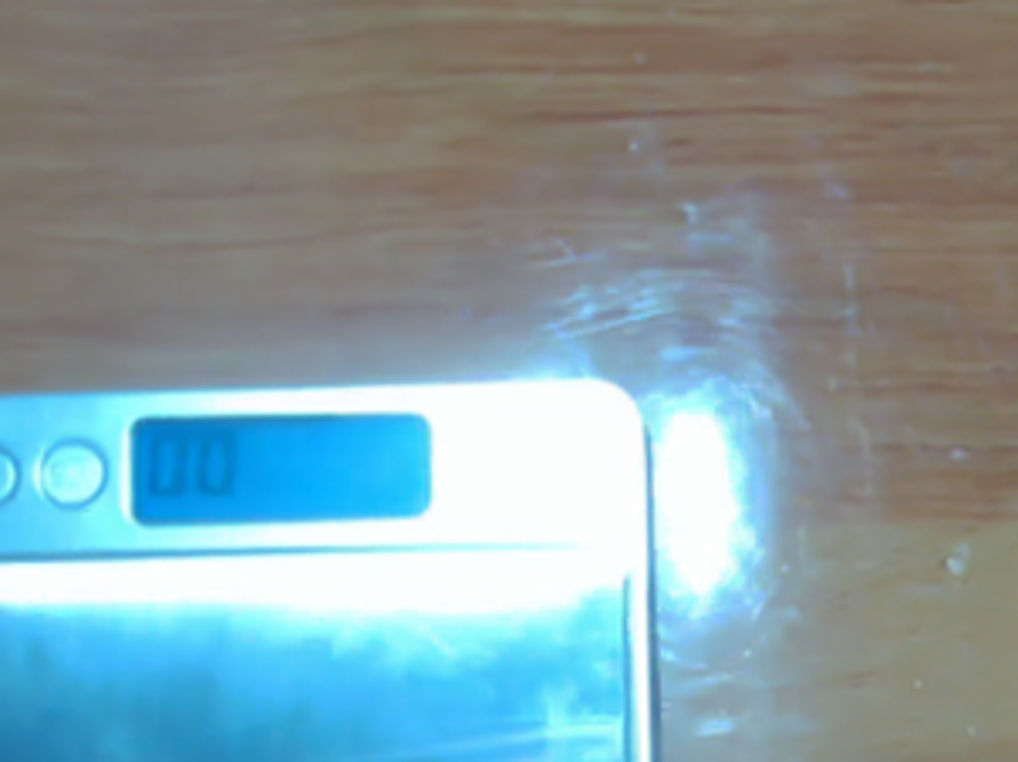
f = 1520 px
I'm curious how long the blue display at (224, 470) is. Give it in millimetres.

43

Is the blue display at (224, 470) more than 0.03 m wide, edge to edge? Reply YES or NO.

NO

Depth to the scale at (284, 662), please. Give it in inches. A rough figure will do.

9

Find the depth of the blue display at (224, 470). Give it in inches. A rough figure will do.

9

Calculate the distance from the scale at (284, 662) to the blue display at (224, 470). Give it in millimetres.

30

